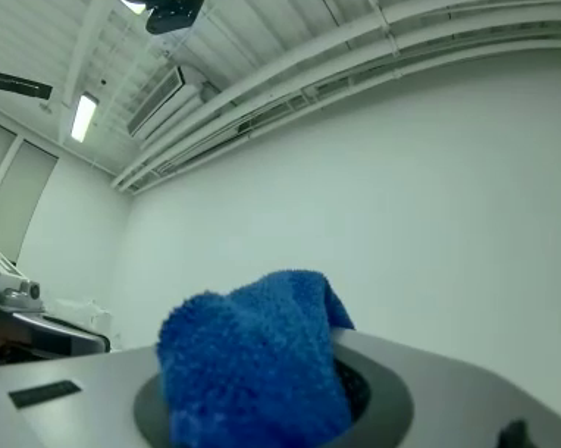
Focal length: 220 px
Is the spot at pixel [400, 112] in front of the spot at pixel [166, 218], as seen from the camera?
Yes
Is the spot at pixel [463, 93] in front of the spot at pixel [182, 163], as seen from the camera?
Yes
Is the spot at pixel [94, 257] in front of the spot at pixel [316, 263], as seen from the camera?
No
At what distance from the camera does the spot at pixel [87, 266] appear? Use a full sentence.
The camera's distance to the spot at pixel [87, 266] comes out to 2.94 m.
